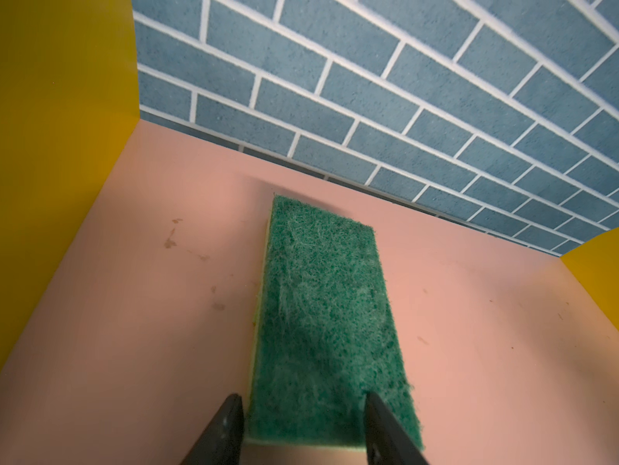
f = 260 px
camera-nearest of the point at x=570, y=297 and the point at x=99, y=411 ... The point at x=99, y=411
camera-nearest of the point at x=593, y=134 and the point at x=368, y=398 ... The point at x=368, y=398
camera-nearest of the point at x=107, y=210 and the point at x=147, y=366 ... The point at x=147, y=366
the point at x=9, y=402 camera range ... 2.8 inches
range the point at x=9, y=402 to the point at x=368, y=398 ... 4.4 inches
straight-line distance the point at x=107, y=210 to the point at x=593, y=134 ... 21.9 inches
